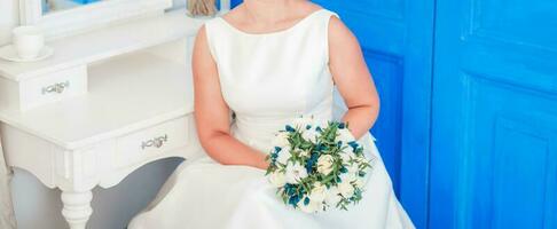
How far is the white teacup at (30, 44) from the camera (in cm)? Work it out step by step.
Endpoints: (28, 25), (28, 59)
Physical size ~ 9.0 cm
Size in pixels = 59 - 25 = 34 px
Focal length ~ 1130 px
Depth = focal length * physical size / size in pixels = 1130 * 9.0 / 34 = 299.1 cm
